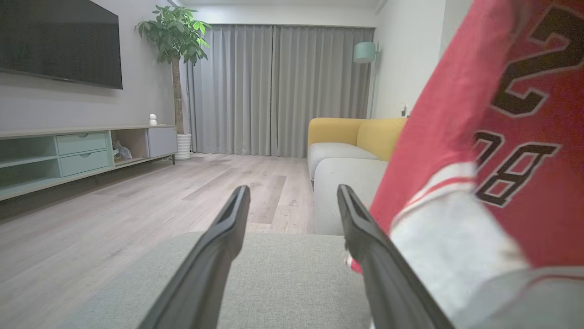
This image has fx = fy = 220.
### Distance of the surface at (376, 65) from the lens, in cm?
Close to 314.8 cm.

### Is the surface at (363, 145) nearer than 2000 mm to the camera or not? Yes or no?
No.

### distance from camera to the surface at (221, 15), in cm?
I'd estimate 327.2 cm.

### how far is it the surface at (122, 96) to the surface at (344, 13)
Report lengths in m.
approx 3.114 m

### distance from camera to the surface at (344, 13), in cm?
Somewhere near 320.4 cm.

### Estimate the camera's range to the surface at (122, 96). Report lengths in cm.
Roughly 231.2 cm from the viewpoint.

